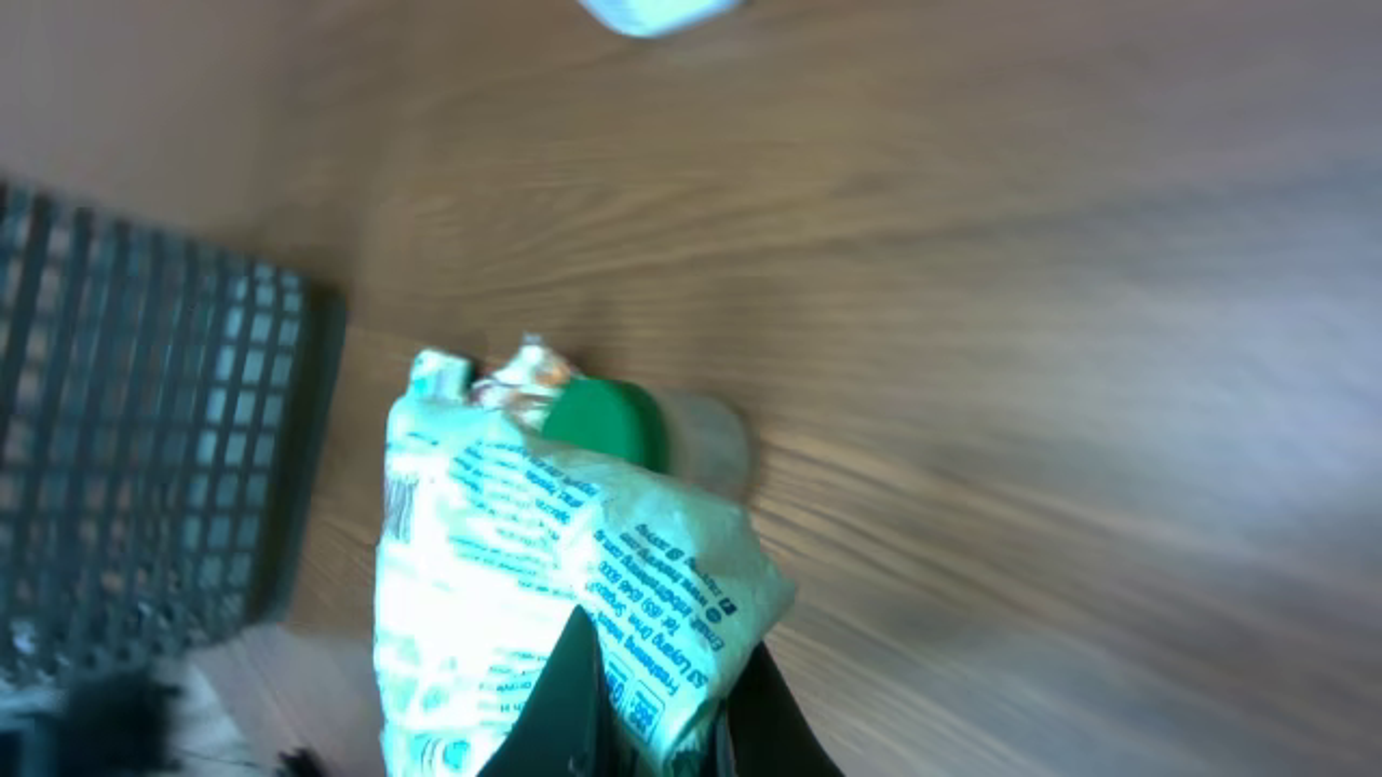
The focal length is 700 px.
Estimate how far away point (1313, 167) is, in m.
0.216
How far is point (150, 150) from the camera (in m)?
1.023
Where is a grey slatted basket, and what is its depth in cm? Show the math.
Position in the image: (169, 342)
Endpoints: (171, 234), (171, 655)
Size in pixels = 655 - 234 = 421 px
Real size ~ 34.9 cm
Distance from the camera = focal length * real size / size in pixels = 700 * 34.9 / 421 = 58.0 cm
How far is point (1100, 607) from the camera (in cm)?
23.5
